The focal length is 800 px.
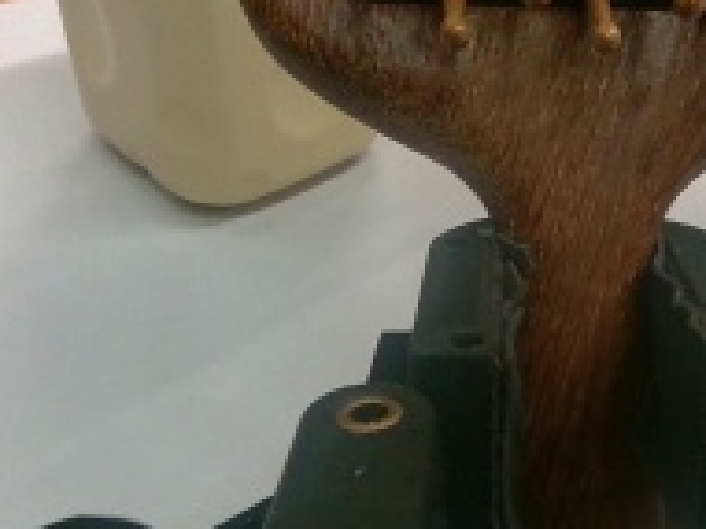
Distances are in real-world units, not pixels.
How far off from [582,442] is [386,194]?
0.650 feet

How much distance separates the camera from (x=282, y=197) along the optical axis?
27.4 centimetres

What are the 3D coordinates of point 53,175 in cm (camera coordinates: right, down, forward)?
(-9.5, -2.9, 27.9)

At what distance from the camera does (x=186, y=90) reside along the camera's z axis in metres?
0.231

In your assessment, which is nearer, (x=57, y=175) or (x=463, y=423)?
(x=463, y=423)

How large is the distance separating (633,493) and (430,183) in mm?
207

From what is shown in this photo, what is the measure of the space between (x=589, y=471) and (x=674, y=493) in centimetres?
1.1

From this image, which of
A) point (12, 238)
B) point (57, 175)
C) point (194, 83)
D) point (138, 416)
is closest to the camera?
point (138, 416)

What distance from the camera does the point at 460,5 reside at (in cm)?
8.5

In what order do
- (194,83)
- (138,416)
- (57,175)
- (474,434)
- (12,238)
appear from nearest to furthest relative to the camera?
1. (474,434)
2. (138,416)
3. (194,83)
4. (12,238)
5. (57,175)

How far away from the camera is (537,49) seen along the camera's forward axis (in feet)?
0.283

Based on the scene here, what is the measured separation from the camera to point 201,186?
254 mm

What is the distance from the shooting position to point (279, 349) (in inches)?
8.81

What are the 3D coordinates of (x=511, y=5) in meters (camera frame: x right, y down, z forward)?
(0.018, -0.029, 0.088)

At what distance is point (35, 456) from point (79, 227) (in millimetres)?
83

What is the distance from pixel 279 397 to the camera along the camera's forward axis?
0.212 m

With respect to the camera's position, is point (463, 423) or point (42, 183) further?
point (42, 183)

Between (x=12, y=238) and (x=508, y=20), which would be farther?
(x=12, y=238)

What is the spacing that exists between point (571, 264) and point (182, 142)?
7.01 inches

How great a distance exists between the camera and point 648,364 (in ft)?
0.273

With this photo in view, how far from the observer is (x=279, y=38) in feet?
0.306

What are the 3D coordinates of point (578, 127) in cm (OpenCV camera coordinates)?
(2.5, -1.5, 8.5)
